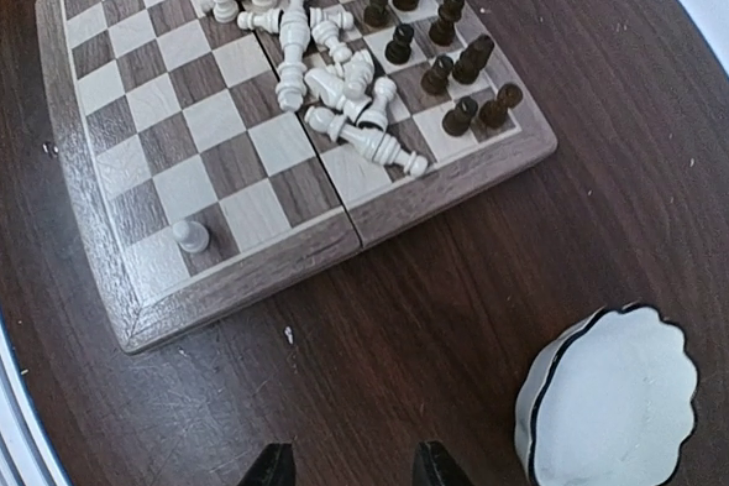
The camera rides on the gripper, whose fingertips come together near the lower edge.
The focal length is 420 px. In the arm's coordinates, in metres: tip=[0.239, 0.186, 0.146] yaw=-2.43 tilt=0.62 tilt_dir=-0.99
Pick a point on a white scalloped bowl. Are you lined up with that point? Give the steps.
White scalloped bowl: pixel (606, 416)
Going straight down, the gripper lands at: (330, 386)
Error right in the image ≈ 0.181 m
Error up in the image ≈ -0.036 m
Image right, in the arm's axes = (cos(yaw), sin(yaw)) = (cos(-2.43), sin(-2.43)) = (-0.757, -0.653)
Image up, in the arm's axes = (-sin(yaw), cos(yaw)) = (0.653, -0.757)
Move = error right × image right + error up × image up = 0.181 × (-0.757, -0.653) + (-0.036) × (0.653, -0.757) = (-0.161, -0.091) m
Target = tip + move = (0.239, 0.186) + (-0.161, -0.091) = (0.078, 0.095) m
Distance to move = √((-0.161)² + (-0.091)²) = 0.185 m
Lined up (within 0.02 m)? 0.185 ≥ 0.02, so no
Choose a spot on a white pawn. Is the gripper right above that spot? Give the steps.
White pawn: pixel (190, 235)
Going straight down, the gripper lands at: (330, 386)
Error right in the image ≈ -0.071 m
Error up in the image ≈ 0.080 m
Image right, in the arm's axes = (cos(yaw), sin(yaw)) = (cos(-2.43), sin(-2.43)) = (-0.757, -0.653)
Image up, in the arm's axes = (-sin(yaw), cos(yaw)) = (0.653, -0.757)
Move = error right × image right + error up × image up = -0.071 × (-0.757, -0.653) + 0.080 × (0.653, -0.757) = (0.106, -0.014) m
Target = tip + move = (0.239, 0.186) + (0.106, -0.014) = (0.345, 0.172) m
Distance to move = √(0.106² + (-0.014)²) = 0.107 m
Lined up (within 0.02 m)? 0.107 ≥ 0.02, so no
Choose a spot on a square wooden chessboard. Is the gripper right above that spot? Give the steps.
Square wooden chessboard: pixel (172, 130)
Going straight down, the gripper lands at: (330, 386)
Error right in the image ≈ -0.091 m
Error up in the image ≈ 0.141 m
Image right, in the arm's axes = (cos(yaw), sin(yaw)) = (cos(-2.43), sin(-2.43)) = (-0.757, -0.653)
Image up, in the arm's axes = (-sin(yaw), cos(yaw)) = (0.653, -0.757)
Move = error right × image right + error up × image up = -0.091 × (-0.757, -0.653) + 0.141 × (0.653, -0.757) = (0.161, -0.047) m
Target = tip + move = (0.239, 0.186) + (0.161, -0.047) = (0.400, 0.139) m
Distance to move = √(0.161² + (-0.047)²) = 0.168 m
Lined up (within 0.02 m)? 0.168 ≥ 0.02, so no
